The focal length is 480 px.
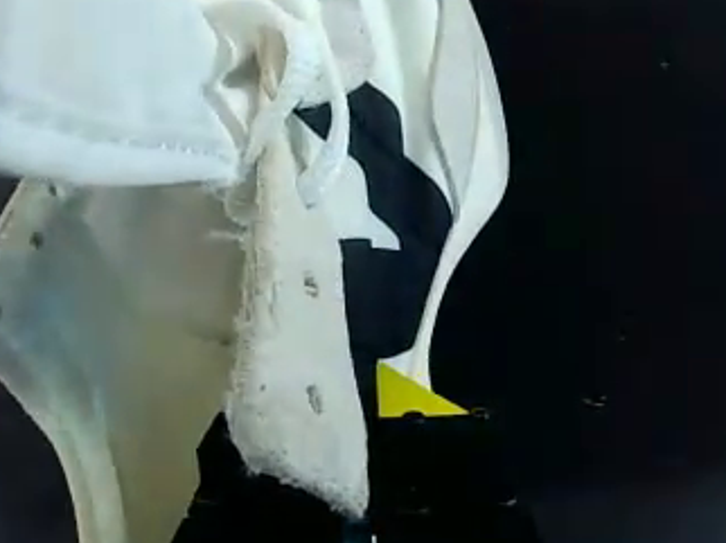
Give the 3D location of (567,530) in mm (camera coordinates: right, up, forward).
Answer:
(91, -122, 179)

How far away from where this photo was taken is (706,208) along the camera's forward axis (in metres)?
0.167

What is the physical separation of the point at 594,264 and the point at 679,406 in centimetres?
7.9

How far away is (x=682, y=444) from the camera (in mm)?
169

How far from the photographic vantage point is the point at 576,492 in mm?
179

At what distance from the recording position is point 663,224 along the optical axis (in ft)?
0.566

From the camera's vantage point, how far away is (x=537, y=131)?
7.30 inches

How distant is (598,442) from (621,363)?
36mm

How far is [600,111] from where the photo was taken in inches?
7.03

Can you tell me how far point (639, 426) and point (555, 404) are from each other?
0.042 m

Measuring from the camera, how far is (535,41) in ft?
0.606

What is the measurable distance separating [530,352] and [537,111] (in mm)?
102

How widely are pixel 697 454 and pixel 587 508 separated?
56mm

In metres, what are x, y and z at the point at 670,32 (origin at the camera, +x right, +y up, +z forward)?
(0.148, 0.106, 0.169)

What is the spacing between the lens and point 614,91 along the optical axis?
0.177 metres

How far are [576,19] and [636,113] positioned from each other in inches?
2.07

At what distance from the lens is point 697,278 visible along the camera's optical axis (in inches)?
6.64

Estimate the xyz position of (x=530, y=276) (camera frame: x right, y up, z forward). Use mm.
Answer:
(68, -3, 186)
